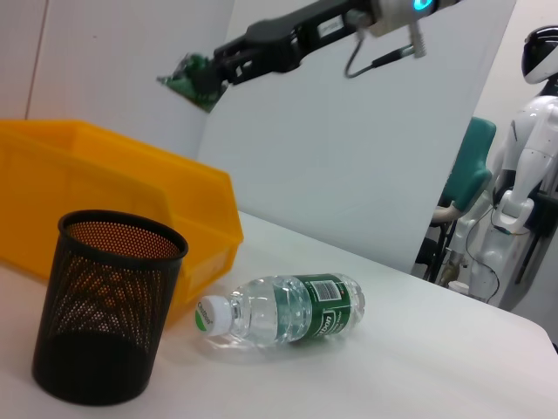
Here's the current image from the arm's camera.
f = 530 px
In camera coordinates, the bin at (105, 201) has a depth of 0.433 metres.
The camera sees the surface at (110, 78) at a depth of 0.609 metres.
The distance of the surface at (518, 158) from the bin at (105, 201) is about 1.853 metres.
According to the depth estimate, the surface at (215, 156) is 0.902 metres from the camera.
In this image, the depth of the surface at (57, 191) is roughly 0.444 metres.
